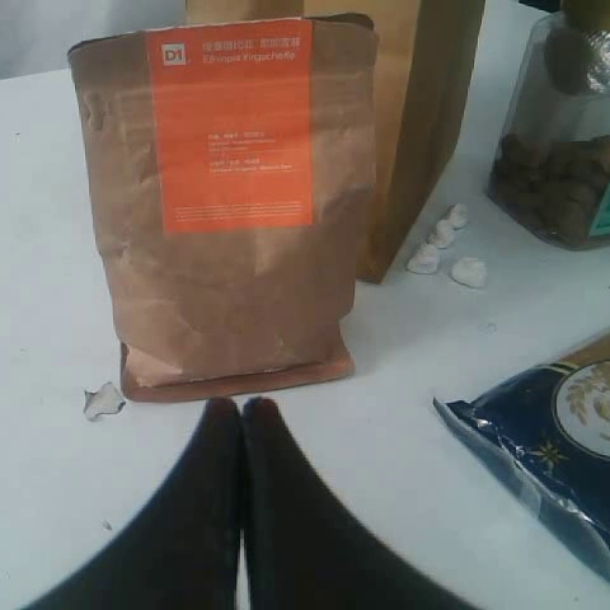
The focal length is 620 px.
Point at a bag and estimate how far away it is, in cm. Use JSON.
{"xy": [229, 140], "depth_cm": 26.6}
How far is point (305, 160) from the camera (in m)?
0.27
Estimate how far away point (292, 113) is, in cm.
26.6
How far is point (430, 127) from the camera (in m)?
0.39
